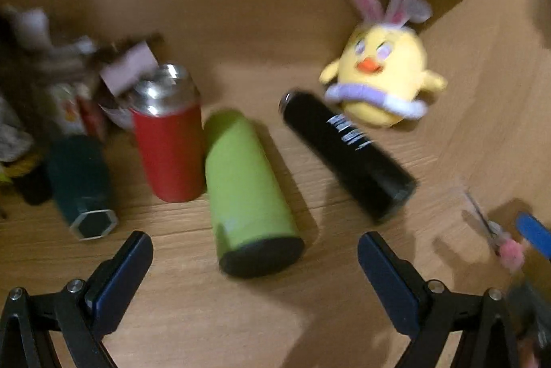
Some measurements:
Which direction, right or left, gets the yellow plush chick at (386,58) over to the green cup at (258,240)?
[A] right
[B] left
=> B
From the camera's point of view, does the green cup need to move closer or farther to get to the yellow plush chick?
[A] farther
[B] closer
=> A
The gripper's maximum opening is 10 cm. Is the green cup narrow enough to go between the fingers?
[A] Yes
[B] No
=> A
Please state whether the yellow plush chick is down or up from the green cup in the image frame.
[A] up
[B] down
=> A
